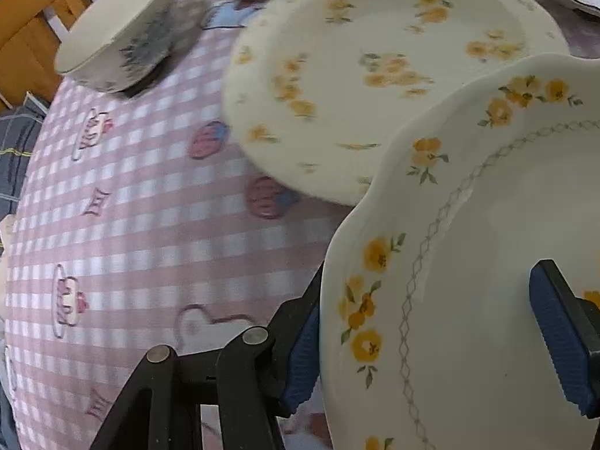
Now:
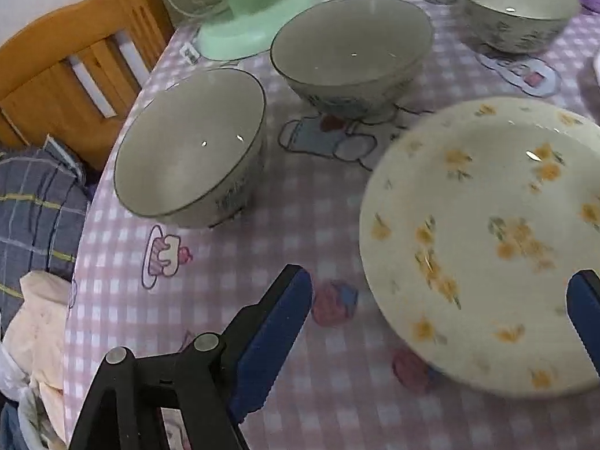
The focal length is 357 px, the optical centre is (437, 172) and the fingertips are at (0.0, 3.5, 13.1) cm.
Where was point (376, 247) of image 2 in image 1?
[235, 70]
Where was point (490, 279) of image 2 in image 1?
[354, 103]
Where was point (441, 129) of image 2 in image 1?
out of view
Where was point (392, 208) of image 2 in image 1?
[259, 41]
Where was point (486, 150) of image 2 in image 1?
out of view
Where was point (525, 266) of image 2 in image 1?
[395, 92]
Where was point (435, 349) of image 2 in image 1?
[263, 151]
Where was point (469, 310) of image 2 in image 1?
[320, 126]
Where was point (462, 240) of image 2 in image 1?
[331, 71]
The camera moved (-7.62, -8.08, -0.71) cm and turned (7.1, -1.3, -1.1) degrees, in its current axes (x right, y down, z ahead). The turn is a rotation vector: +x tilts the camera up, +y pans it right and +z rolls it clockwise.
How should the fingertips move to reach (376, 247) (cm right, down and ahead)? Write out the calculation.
Match in image 1: (235, 70)
Lens distortion: too large to triangulate
Depth ≈ 19.4 cm
Right of the camera ≈ -3.4 cm
Down from the camera ≈ 4.2 cm
From the fingertips = (right, down, depth) - fingertips = (-3.4, 4.2, 19.4) - (0.0, 3.5, 13.1) = (-3.4, 0.7, 6.3) cm
Would the fingertips close on that exact spot? no
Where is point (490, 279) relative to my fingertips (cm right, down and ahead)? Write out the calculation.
Match in image 1: (354, 103)
Lens distortion: small
Without the rotation = (354, 103) rotated by (-7.1, 1.3, 1.1) degrees = (365, 147)
Disparity in y = 147 - 279 = -132 px
Pixels from centre = 147 - 172 = -25 px
Depth = (focal length · move down - pixels from centre · move ahead) / disparity = (357 · (-8.08) - (-25) · (-0.71)) / (-132) = (-2884.56 - 17.75) / (-132) = -2902.31 / (-132) = 22.0 cm
Right of the camera ≈ 3.4 cm
Down from the camera ≈ 6.9 cm
From the fingertips = (right, down, depth) - fingertips = (3.4, 6.9, 22.0) - (0.0, 3.5, 13.1) = (3.4, 3.4, 8.9) cm
Would the fingertips close on that exact spot? no
